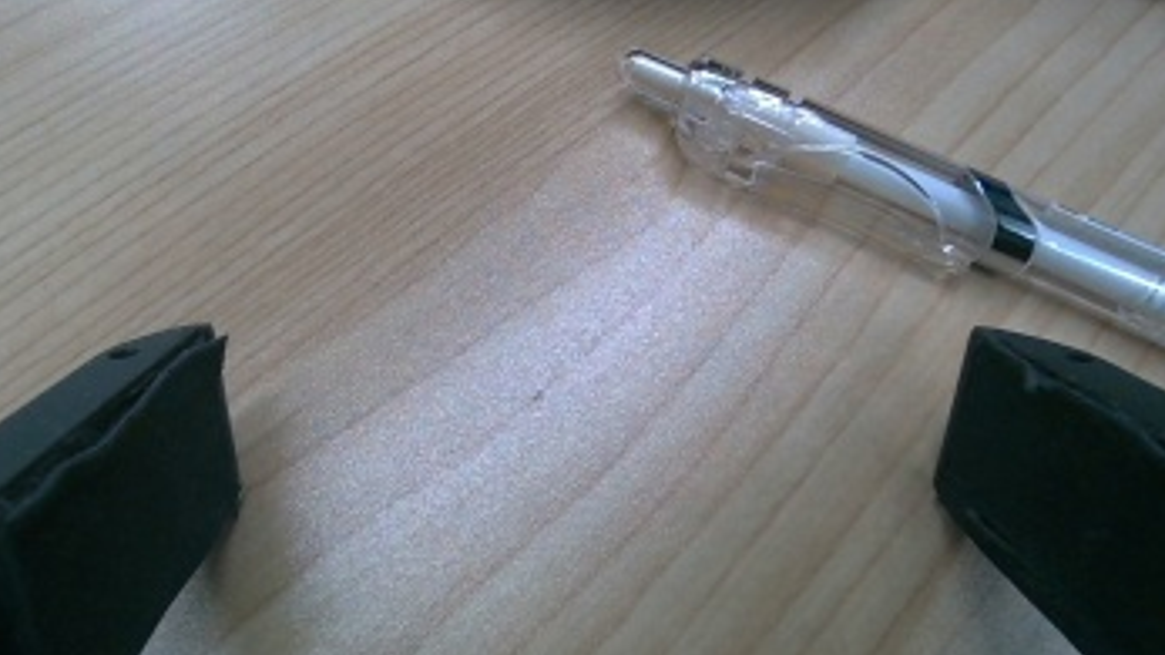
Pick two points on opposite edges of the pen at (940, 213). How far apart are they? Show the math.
Real size ~ 1.4 cm
Edges: (921, 260), (960, 167)
Apparent size = sqrt((960 - 921)**2 + (260 - 167)**2) = 101 px
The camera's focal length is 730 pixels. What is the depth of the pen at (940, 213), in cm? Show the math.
Depth = focal length * real size / apparent size = 730 * 1.4 / 101 = 10.1 cm
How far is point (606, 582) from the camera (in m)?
0.090
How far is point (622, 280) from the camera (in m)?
0.108
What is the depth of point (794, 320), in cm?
10.6
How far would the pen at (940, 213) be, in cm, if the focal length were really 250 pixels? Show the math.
Depth = focal length * real size / apparent size = 250 * 1.4 / 101 = 3.5 cm
